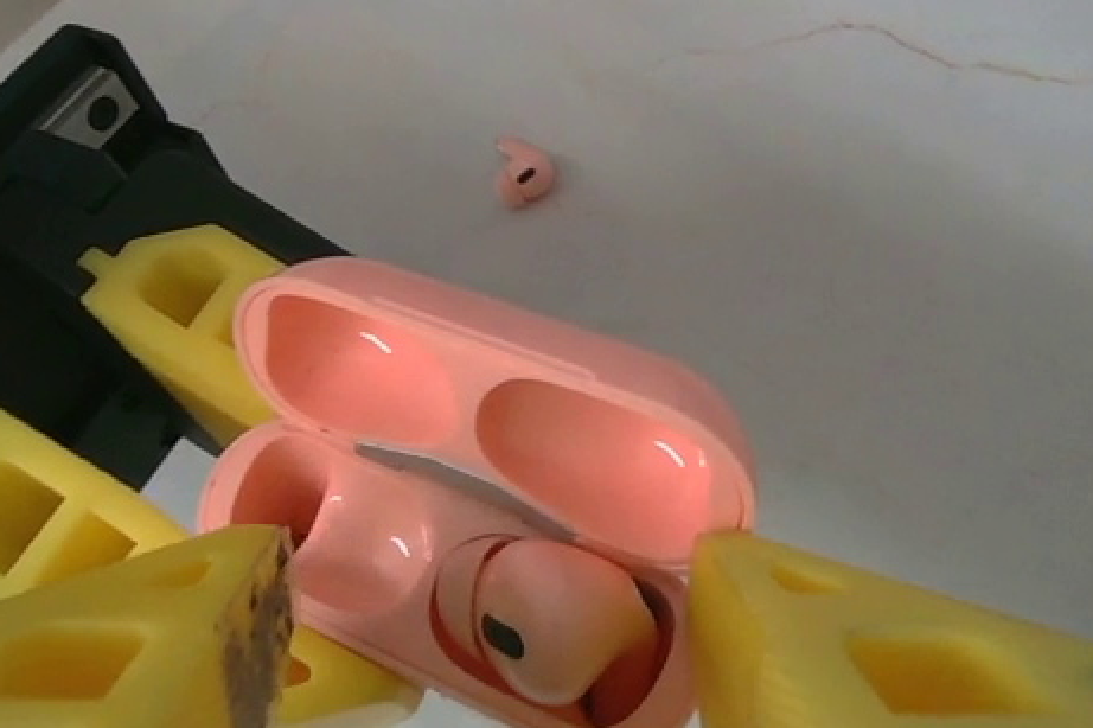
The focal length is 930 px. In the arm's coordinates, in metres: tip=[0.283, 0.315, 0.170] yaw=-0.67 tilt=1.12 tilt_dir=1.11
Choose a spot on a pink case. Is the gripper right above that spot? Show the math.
Pink case: pixel (451, 416)
Spot straight below the gripper: (493, 575)
Error right in the image ≈ -0.002 m
Error up in the image ≈ 0.015 m
Image right, in the arm's axes = (cos(yaw), sin(yaw)) = (cos(-0.67), sin(-0.67)) = (0.784, -0.621)
Image up, in the arm's axes = (-sin(yaw), cos(yaw)) = (0.621, 0.784)
Move = error right × image right + error up × image up = -0.002 × (0.784, -0.621) + 0.015 × (0.621, 0.784) = (0.008, 0.013) m
Target = tip + move = (0.283, 0.315) + (0.008, 0.013) = (0.291, 0.328) m
Distance to move = √(0.008² + 0.013²) = 0.015 m
Lined up (within 0.02 m)? 0.015 < 0.02, so yes
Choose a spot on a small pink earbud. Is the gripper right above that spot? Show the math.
Small pink earbud: pixel (525, 179)
Spot straight below the gripper: (493, 575)
Error right in the image ≈ -0.048 m (measured parallel to the ground, though from here the point appears right of the landing spot)
Error up in the image ≈ 0.173 m
Image right, in the arm's axes = (cos(yaw), sin(yaw)) = (cos(-0.67), sin(-0.67)) = (0.784, -0.621)
Image up, in the arm's axes = (-sin(yaw), cos(yaw)) = (0.621, 0.784)
Move = error right × image right + error up × image up = -0.048 × (0.784, -0.621) + 0.173 × (0.621, 0.784) = (0.070, 0.165) m
Target = tip + move = (0.283, 0.315) + (0.070, 0.165) = (0.353, 0.480) m
Distance to move = √(0.070² + 0.165²) = 0.179 m
Lined up (within 0.02 m)? 0.179 ≥ 0.02, so no
